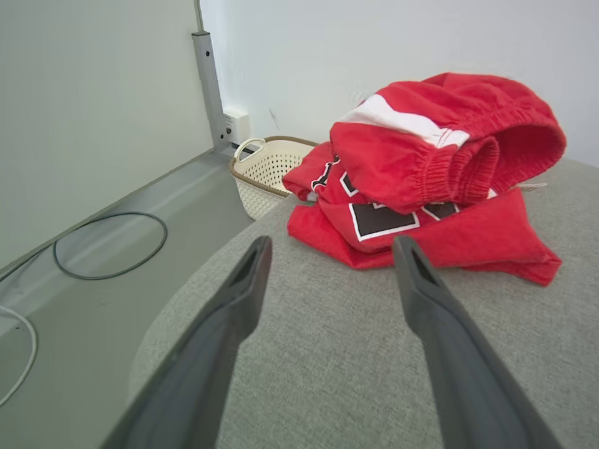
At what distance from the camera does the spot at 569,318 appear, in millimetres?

The depth is 161 mm.

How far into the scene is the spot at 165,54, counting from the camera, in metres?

The spot at 165,54 sits about 0.659 m away.

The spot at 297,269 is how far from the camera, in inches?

Around 8.4 in.

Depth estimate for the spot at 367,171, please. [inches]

It's roughly 6.6 in from the lens.

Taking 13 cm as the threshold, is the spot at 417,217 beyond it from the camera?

Yes

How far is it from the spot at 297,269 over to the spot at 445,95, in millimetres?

It's about 149 mm.

